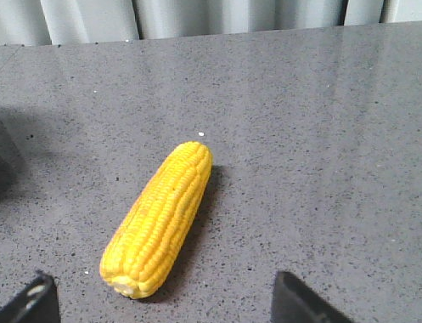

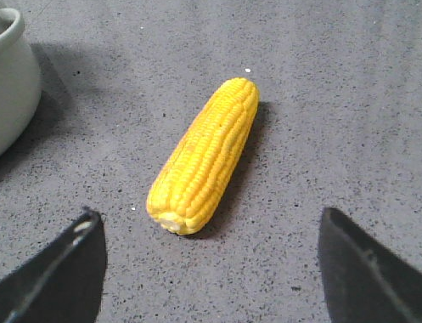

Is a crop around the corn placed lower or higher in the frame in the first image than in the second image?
lower
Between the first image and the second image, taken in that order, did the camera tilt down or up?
down
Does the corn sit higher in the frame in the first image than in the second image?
no
